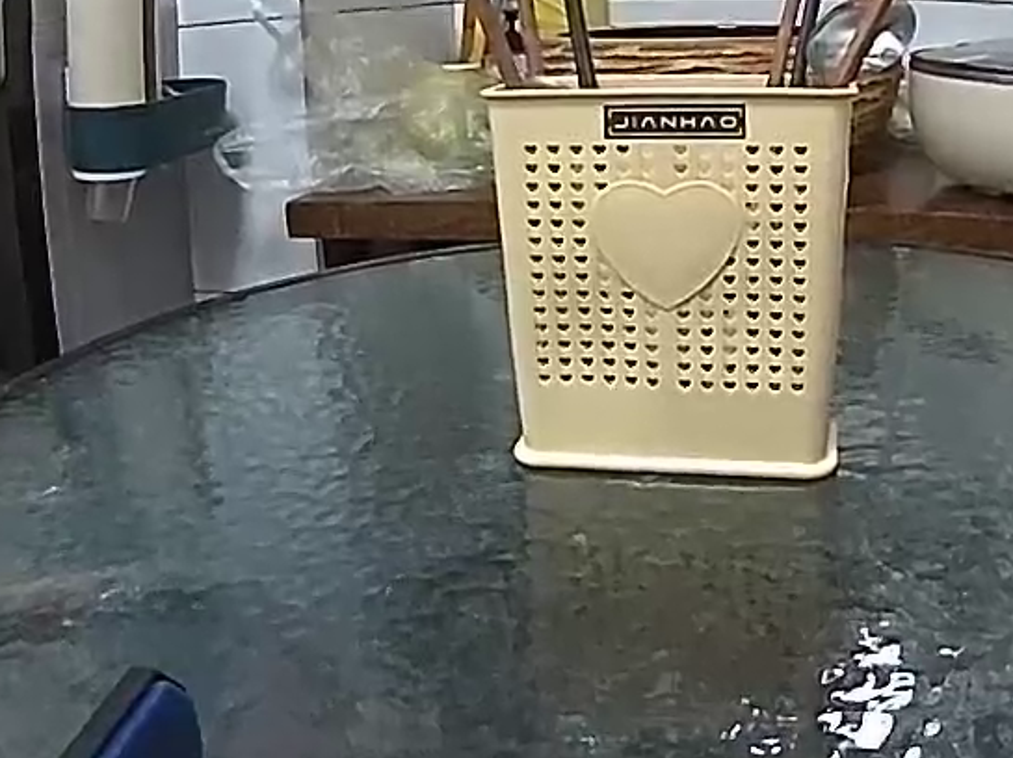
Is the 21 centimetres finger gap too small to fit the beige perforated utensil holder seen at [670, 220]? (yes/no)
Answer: No
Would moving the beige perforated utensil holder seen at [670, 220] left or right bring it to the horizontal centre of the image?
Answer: Left
